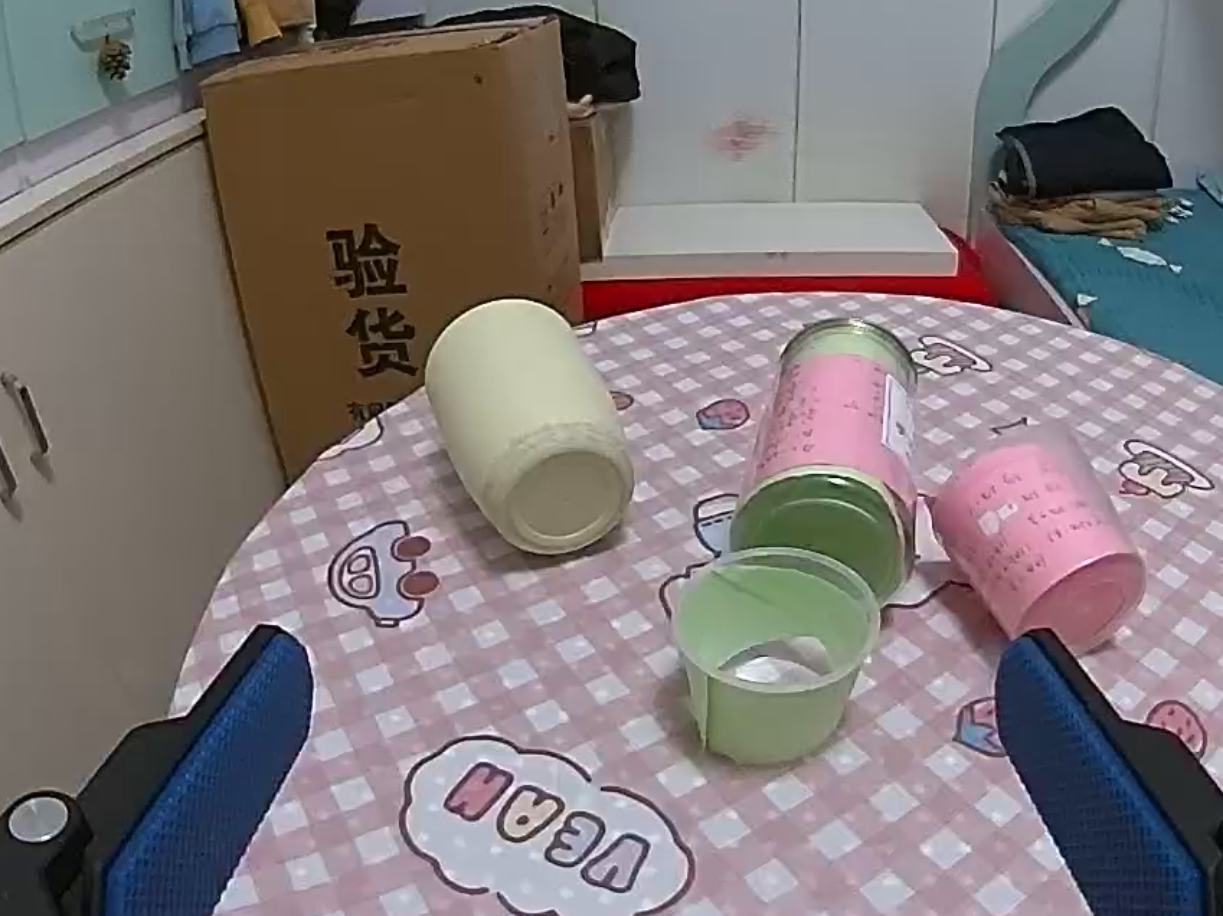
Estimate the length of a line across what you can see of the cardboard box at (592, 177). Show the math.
Actual size ≈ 26.6 cm
Endpoints: (592, 105), (592, 261)
Size in the image = 261 − 105 = 156 px
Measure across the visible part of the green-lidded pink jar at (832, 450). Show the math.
Actual size ≈ 6.1 cm
Endpoints: (761, 429), (913, 474)
Size in the image = √((913 − 761)² + (474 − 429)²) = 159 px
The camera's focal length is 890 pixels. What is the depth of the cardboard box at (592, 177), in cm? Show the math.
Depth = focal length × actual size ÷ size in the image = 890 × 26.6 ÷ 156 = 151.8 cm
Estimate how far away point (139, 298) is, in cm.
94.8
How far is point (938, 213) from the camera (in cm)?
177.7
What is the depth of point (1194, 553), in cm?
33.8
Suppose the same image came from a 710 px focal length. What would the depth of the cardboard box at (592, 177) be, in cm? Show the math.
Depth = focal length × actual size ÷ size in the image = 710 × 26.6 ÷ 156 = 121.1 cm
